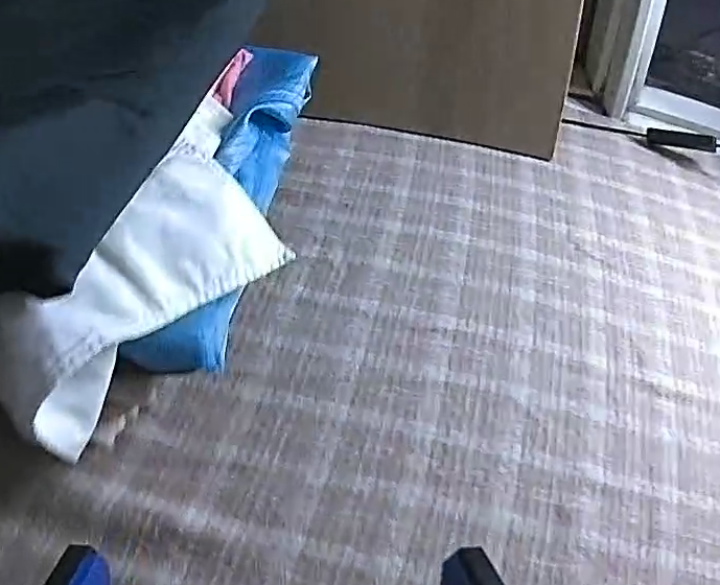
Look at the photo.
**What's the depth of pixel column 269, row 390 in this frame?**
339 mm.

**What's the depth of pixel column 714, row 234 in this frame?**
471 mm.

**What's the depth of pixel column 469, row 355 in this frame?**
365 mm.

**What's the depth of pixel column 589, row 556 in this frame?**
282 mm.

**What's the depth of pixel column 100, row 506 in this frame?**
282 mm.

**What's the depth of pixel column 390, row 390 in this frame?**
344 mm.

